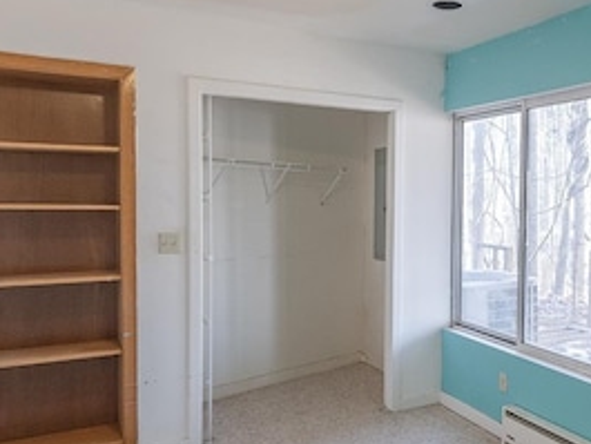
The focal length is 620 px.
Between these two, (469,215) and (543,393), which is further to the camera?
(469,215)

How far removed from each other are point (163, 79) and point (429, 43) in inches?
60.2

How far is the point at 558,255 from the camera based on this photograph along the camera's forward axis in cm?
311

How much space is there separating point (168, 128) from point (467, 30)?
1.68 meters

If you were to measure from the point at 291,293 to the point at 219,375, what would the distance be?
771mm

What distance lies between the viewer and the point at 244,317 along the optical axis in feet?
15.1

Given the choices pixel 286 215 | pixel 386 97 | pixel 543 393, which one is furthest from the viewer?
pixel 286 215

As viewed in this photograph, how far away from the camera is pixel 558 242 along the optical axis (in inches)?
122

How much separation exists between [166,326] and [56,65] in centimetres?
138

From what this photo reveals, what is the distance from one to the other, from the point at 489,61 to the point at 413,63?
0.52m

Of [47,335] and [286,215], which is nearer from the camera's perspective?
[47,335]

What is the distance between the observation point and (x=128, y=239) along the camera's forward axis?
3362mm

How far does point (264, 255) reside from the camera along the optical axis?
15.3ft

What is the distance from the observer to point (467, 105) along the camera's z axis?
3723 millimetres

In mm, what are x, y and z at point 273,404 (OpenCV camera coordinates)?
(-109, 1206, 4212)

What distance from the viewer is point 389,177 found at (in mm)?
3891

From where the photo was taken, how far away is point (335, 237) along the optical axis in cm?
491

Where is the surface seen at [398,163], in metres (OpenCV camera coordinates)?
(0.66, -0.37, 3.83)

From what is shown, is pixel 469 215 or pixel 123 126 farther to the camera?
pixel 469 215

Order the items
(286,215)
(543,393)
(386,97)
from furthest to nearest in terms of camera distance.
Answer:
1. (286,215)
2. (386,97)
3. (543,393)

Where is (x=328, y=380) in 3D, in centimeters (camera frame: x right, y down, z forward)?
(28, 118, 469)

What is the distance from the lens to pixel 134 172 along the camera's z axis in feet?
11.1

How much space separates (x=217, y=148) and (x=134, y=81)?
1098 mm
